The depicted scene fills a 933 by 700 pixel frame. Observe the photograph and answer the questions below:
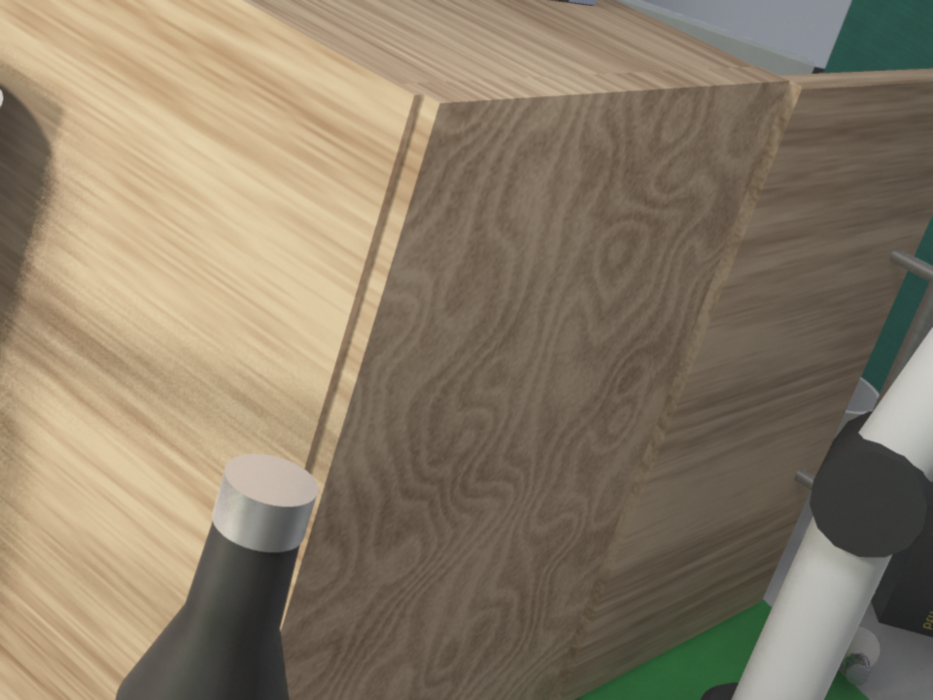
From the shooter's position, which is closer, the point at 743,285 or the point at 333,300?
the point at 333,300

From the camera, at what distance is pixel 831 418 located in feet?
3.128

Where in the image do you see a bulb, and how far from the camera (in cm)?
[860, 656], 96.3 cm

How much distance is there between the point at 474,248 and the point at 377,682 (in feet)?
0.689

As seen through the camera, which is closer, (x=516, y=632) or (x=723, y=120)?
(x=723, y=120)

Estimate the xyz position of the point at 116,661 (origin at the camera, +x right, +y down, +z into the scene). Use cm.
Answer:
(-14.2, 12.7, 68.2)

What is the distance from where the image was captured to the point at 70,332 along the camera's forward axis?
0.667 m

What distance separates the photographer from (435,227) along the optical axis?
22.49 inches

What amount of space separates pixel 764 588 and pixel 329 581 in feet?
1.466

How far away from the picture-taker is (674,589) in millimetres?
900

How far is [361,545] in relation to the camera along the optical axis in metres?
0.638

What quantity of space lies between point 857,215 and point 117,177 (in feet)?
1.261

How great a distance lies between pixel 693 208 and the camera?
0.713m

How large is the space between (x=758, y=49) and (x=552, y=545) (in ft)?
4.963

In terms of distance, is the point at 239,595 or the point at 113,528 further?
the point at 113,528

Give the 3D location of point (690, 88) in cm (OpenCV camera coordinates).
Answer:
(8.8, -10.3, 66.0)

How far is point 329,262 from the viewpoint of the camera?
574 mm

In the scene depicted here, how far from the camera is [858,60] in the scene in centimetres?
331.1
